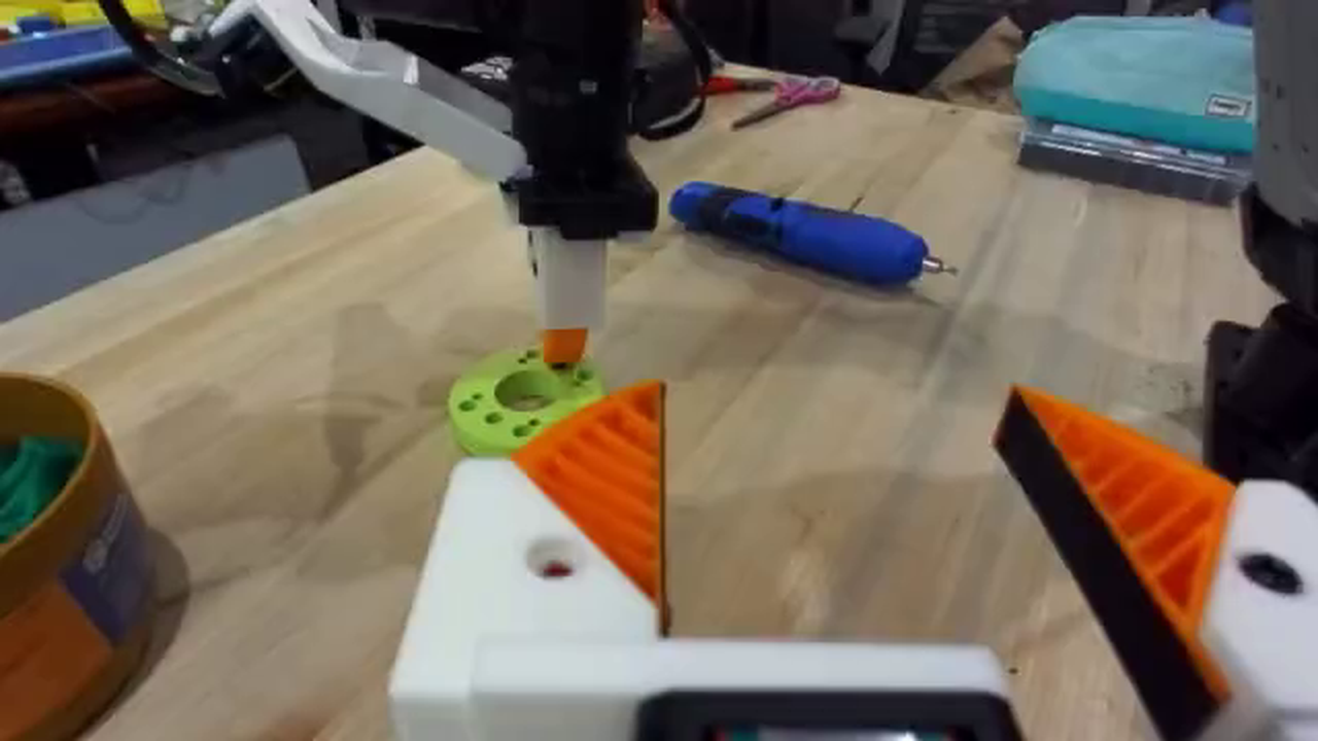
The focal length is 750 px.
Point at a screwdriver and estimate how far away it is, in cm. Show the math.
Pixel: (853, 245)
Opposite edges: (672, 200), (954, 271)
Apparent size = sqrt((954 - 672)^2 + (271 - 200)^2) = 291 px
Real size ≈ 22.7 cm
Distance = focal length * real size / apparent size = 750 * 22.7 / 291 = 58.5 cm
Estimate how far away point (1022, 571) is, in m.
0.356
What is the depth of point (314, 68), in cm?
29.9
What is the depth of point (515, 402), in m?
0.440
